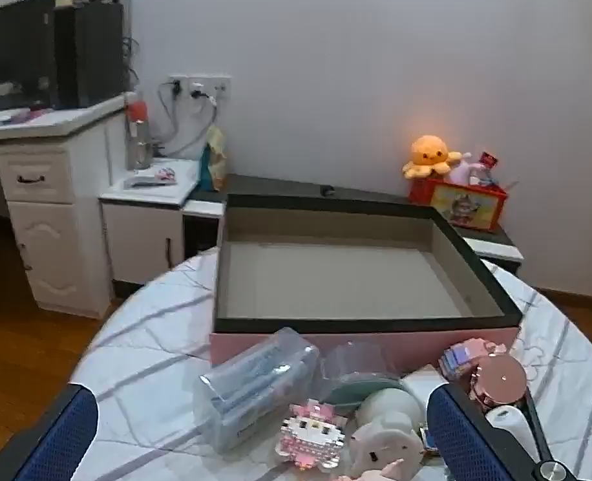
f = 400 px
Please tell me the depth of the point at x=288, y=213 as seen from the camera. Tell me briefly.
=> Around 1.6 ft.
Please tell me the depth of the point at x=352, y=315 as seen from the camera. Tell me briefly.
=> Around 1.3 ft.
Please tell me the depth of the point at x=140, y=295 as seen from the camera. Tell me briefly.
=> Around 1.3 ft.
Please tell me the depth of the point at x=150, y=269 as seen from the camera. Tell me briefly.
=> Around 4.5 ft.
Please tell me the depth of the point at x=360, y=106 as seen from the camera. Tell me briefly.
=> Around 4.6 ft.
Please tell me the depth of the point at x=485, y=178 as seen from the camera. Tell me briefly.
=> Around 4.6 ft.
